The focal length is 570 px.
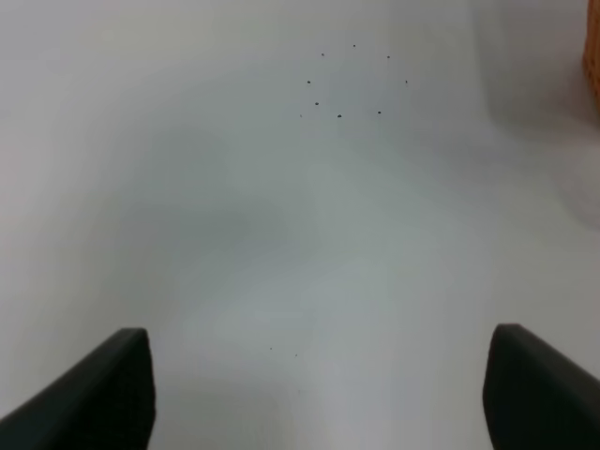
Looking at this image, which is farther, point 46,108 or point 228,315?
point 46,108

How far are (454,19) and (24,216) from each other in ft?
1.351

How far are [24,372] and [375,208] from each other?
26.1 cm

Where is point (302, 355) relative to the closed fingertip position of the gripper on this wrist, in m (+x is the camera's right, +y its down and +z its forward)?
(-0.005, 0.052, 0.242)

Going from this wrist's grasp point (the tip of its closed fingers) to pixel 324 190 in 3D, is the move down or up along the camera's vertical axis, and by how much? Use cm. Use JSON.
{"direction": "up", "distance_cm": 5.9}

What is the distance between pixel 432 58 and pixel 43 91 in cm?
34.3

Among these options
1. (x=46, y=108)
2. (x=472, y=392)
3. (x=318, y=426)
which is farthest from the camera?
(x=46, y=108)

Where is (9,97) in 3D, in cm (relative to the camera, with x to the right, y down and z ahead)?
(-25.5, -11.4, 49.6)

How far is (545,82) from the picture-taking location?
1.609 feet

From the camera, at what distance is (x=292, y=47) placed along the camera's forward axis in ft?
1.721

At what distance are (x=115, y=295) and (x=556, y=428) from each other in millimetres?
347

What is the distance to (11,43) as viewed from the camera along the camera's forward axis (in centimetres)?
53.5

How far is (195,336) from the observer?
374 millimetres

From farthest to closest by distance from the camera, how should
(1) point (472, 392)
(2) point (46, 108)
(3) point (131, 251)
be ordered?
(2) point (46, 108) → (3) point (131, 251) → (1) point (472, 392)

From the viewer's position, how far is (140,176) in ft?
1.459

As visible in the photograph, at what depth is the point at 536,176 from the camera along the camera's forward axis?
0.438 meters

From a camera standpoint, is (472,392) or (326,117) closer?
(472,392)

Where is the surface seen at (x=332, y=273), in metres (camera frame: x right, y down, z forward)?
(0.019, 0.031, 0.397)

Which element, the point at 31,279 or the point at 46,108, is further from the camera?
the point at 46,108

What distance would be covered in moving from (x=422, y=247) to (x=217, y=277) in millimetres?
147

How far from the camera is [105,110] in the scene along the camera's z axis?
1.591ft

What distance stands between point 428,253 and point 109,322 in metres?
0.224

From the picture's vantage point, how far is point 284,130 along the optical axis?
0.468 m

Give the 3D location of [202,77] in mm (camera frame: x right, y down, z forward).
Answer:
(-90, -134, 504)

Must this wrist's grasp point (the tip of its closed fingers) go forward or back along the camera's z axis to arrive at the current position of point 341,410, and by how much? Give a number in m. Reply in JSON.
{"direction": "forward", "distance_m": 0.224}

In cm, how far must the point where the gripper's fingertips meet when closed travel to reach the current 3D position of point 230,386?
24.8

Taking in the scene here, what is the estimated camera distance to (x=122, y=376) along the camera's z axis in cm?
10.2
